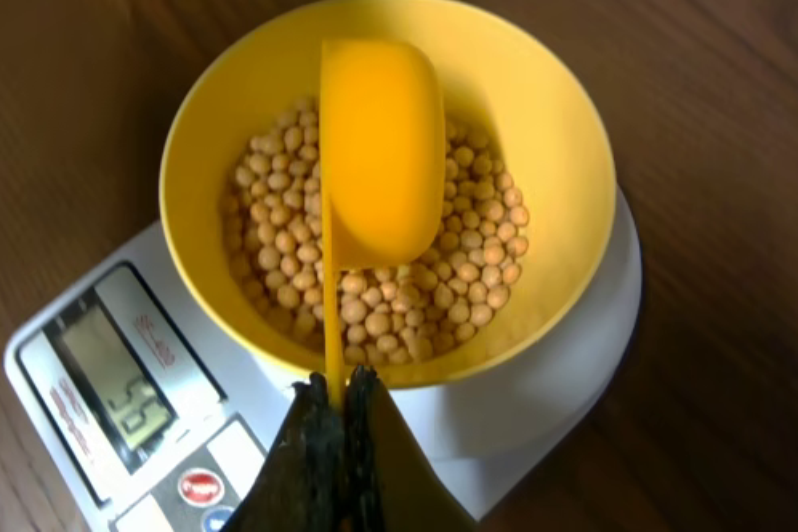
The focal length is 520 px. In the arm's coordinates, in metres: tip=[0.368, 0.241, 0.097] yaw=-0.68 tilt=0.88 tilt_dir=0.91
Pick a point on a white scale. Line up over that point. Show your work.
White scale: pixel (156, 404)
Going straight down, the gripper lands at: (333, 461)
Gap right in the image ~ -0.061 m
Gap up in the image ~ 0.016 m
Image right, in the arm's axes = (cos(yaw), sin(yaw)) = (cos(-0.68), sin(-0.68)) = (0.778, -0.629)
Image up, in the arm's axes = (-sin(yaw), cos(yaw)) = (0.629, 0.778)
Move = gap right * image right + gap up * image up = -0.061 * (0.778, -0.629) + 0.016 * (0.629, 0.778) = (-0.037, 0.051) m
Goal = tip + move = (0.368, 0.241) + (-0.037, 0.051) = (0.331, 0.292) m
Distance to move = sqrt((-0.037)**2 + 0.051**2) = 0.063 m
Lined up before moving (within 0.02 m)? 0.063 >= 0.02, so no
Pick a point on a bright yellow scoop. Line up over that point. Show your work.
Bright yellow scoop: pixel (383, 117)
Going straight down, the gripper lands at: (333, 461)
Gap right in the image ~ 0.013 m
Gap up in the image ~ 0.068 m
Image right, in the arm's axes = (cos(yaw), sin(yaw)) = (cos(-0.68), sin(-0.68)) = (0.778, -0.629)
Image up, in the arm's axes = (-sin(yaw), cos(yaw)) = (0.629, 0.778)
Move = gap right * image right + gap up * image up = 0.013 * (0.778, -0.629) + 0.068 * (0.629, 0.778) = (0.053, 0.045) m
Goal = tip + move = (0.368, 0.241) + (0.053, 0.045) = (0.421, 0.286) m
Distance to move = sqrt(0.053**2 + 0.045**2) = 0.070 m
Lined up before moving (within 0.02 m)? 0.070 >= 0.02, so no
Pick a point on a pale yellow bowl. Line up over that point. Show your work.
Pale yellow bowl: pixel (511, 88)
Going straight down, the gripper lands at: (333, 461)
Gap right in the image ~ 0.055 m
Gap up in the image ~ 0.100 m
Image right, in the arm's axes = (cos(yaw), sin(yaw)) = (cos(-0.68), sin(-0.68)) = (0.778, -0.629)
Image up, in the arm's axes = (-sin(yaw), cos(yaw)) = (0.629, 0.778)
Move = gap right * image right + gap up * image up = 0.055 * (0.778, -0.629) + 0.100 * (0.629, 0.778) = (0.106, 0.043) m
Goal = tip + move = (0.368, 0.241) + (0.106, 0.043) = (0.474, 0.284) m
Distance to move = sqrt(0.106**2 + 0.043**2) = 0.114 m
Lined up before moving (within 0.02 m)? 0.114 >= 0.02, so no
